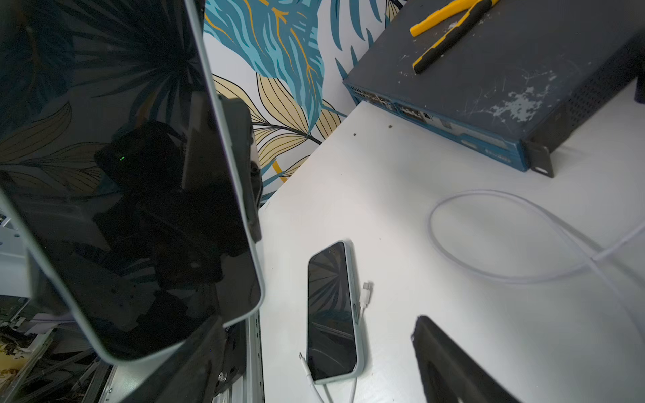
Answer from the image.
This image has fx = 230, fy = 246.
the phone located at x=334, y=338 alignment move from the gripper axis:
2 cm right; 16 cm down
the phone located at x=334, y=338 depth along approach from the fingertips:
10 cm
